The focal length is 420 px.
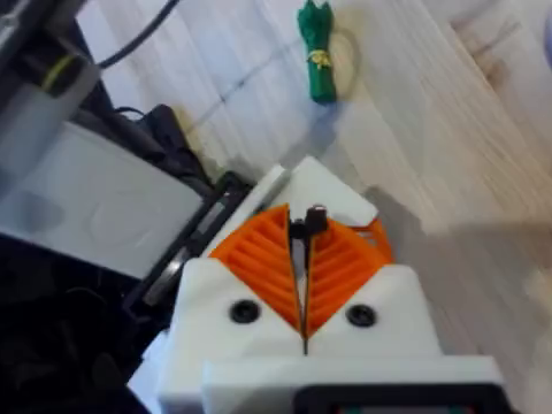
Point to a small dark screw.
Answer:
(313, 219)

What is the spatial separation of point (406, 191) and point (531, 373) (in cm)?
18.0

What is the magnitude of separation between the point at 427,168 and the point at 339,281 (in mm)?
249

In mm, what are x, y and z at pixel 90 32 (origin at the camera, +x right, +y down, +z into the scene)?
(-235, -222, 541)

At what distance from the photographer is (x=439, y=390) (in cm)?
10.1

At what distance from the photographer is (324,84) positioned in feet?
1.293

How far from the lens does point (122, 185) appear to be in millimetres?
213

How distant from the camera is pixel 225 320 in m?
0.136

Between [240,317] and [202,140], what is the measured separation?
1.166ft

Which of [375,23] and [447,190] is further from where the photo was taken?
[375,23]

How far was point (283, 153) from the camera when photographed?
0.430 meters

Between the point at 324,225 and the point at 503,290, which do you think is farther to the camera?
the point at 503,290

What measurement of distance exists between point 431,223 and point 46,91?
0.311m

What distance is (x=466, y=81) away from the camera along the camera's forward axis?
0.362 metres

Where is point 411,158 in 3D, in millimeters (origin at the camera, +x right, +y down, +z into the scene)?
(124, -45, 379)

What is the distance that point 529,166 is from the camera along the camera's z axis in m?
0.340

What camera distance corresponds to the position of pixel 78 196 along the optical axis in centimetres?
20.2

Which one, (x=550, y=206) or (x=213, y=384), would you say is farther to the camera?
(x=550, y=206)
